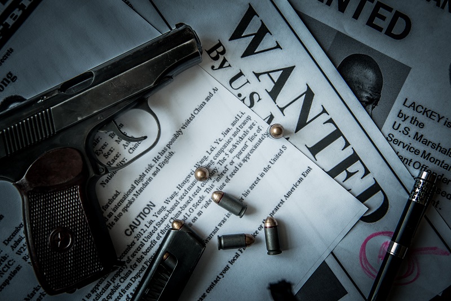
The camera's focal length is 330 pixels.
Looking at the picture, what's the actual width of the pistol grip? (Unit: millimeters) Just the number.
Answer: 45
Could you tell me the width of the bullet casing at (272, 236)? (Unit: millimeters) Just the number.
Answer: 9
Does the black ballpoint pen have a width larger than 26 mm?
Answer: No
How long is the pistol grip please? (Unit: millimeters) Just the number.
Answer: 79
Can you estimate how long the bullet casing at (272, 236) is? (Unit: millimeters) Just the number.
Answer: 25
